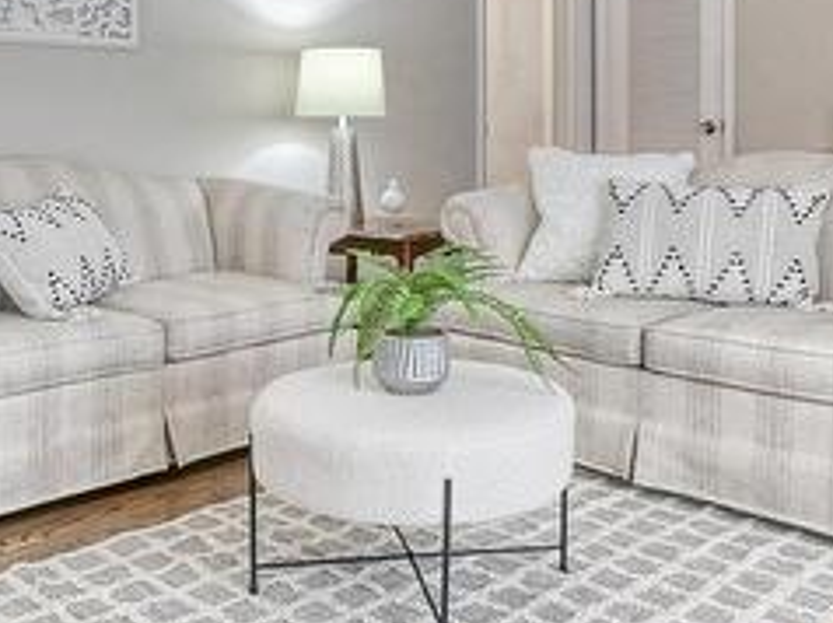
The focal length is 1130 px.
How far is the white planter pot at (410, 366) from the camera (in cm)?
241.2
